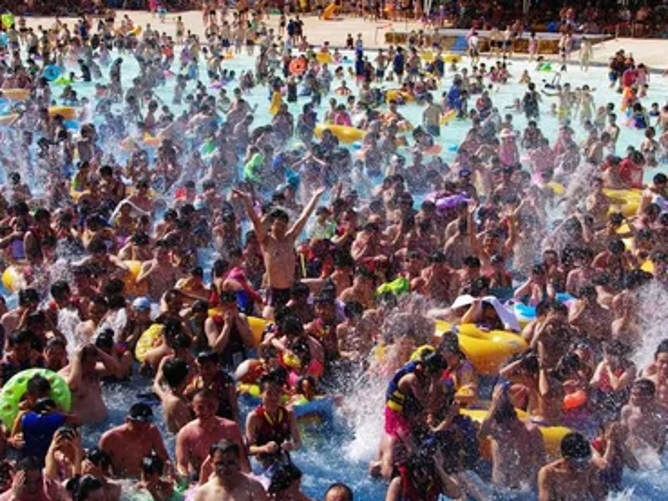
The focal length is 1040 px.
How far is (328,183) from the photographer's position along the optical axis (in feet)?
48.7

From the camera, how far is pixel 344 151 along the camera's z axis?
626 inches

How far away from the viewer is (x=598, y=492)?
622cm

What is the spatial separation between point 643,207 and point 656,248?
3.76 feet

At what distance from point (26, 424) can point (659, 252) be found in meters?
6.44

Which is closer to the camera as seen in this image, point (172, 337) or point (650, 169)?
point (172, 337)

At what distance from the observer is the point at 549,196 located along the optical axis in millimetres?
14029

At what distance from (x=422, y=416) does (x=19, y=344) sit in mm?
2783

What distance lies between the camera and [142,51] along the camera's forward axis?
26220 millimetres

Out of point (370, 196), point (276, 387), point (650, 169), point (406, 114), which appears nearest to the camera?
point (276, 387)

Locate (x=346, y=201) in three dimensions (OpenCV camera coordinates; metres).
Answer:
(0.14, -0.53, 11.35)

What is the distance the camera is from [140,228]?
36.6ft

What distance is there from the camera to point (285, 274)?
30.1 ft

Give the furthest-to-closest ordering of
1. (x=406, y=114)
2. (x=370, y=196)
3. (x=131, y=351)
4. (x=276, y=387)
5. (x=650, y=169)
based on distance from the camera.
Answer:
1. (x=406, y=114)
2. (x=650, y=169)
3. (x=370, y=196)
4. (x=131, y=351)
5. (x=276, y=387)

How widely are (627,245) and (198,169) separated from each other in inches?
267

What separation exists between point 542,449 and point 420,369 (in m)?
0.98

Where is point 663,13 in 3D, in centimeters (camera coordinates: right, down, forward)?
(1165, -839, 3683)

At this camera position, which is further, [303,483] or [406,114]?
[406,114]

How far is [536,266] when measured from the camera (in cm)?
967

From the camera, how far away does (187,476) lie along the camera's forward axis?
21.1 feet

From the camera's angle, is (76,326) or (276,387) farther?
(76,326)

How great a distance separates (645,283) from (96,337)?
191 inches

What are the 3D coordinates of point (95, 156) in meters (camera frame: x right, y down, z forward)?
(-3.47, -1.37, 15.20)
